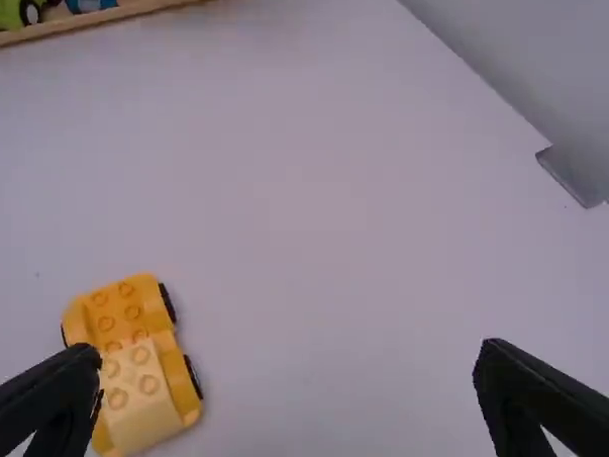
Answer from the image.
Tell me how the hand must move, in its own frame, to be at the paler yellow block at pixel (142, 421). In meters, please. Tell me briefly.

Shift 0.073m to the left, 0.103m down and 0.062m forward.

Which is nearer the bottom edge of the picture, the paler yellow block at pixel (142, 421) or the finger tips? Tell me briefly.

The paler yellow block at pixel (142, 421) is closer to the bottom edge than the finger tips.

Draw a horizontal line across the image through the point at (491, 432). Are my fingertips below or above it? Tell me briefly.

In the image, the fingertips are above the point at (491, 432).

